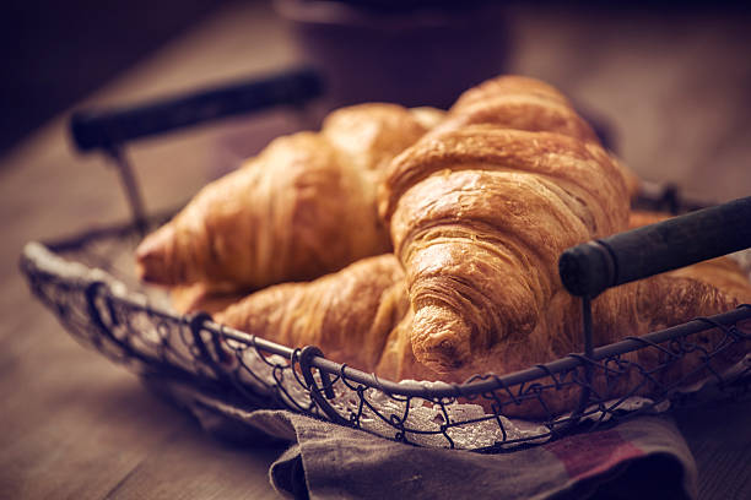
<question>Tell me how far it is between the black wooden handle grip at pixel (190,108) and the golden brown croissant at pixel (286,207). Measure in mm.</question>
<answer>Roughly 112 mm.</answer>
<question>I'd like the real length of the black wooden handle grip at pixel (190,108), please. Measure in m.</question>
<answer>0.111 m end to end.</answer>
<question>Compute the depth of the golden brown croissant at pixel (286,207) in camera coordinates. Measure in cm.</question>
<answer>Its depth is about 39.4 cm.</answer>
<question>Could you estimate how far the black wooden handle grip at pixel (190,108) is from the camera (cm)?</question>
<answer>It's 48.4 cm away.</answer>
